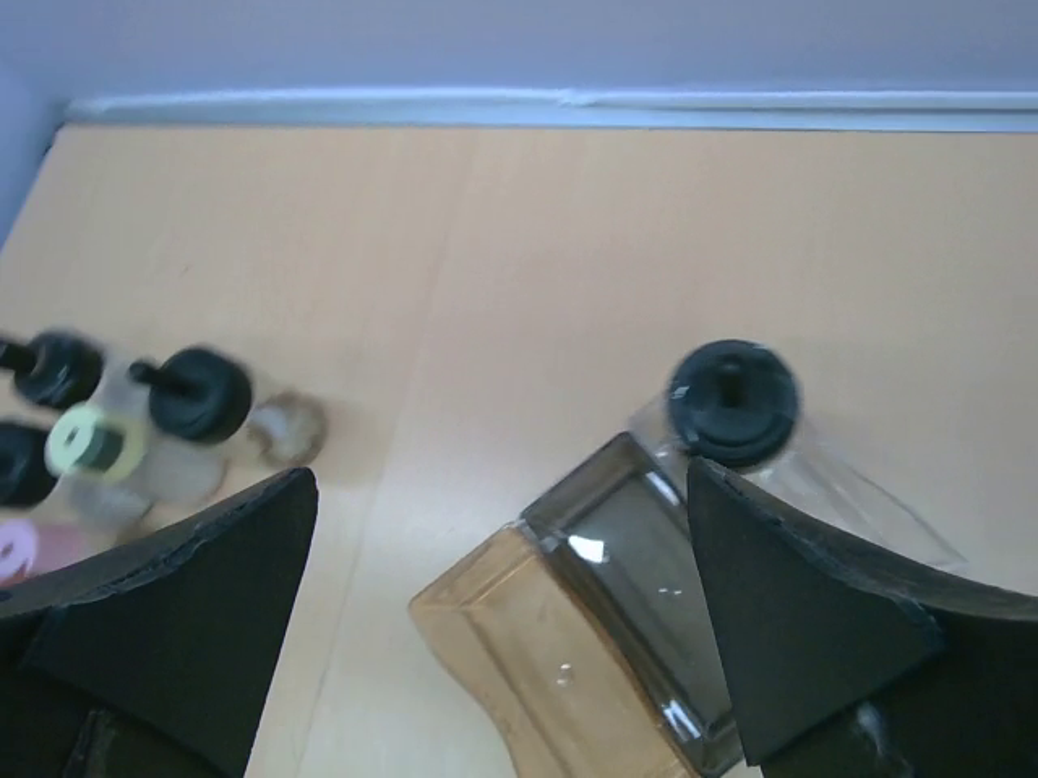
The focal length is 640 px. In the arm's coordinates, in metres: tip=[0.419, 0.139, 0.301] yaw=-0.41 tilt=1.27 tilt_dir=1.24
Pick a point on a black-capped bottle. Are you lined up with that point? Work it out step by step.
Black-capped bottle: pixel (735, 401)
Spot straight below the gripper: (634, 584)
Gap right in the image ≈ 0.065 m
Gap up in the image ≈ 0.069 m
Image right, in the arm's axes = (cos(yaw), sin(yaw)) = (cos(-0.41), sin(-0.41)) = (0.917, -0.399)
Image up, in the arm's axes = (-sin(yaw), cos(yaw)) = (0.399, 0.917)
Move = gap right · image right + gap up · image up = 0.065 · (0.917, -0.399) + 0.069 · (0.399, 0.917) = (0.087, 0.037) m
New position = tip + move = (0.419, 0.139) + (0.087, 0.037) = (0.506, 0.176) m
Distance to move = √(0.087² + 0.037²) = 0.095 m
Lined up (within 0.02 m)? 0.095 ≥ 0.02, so no
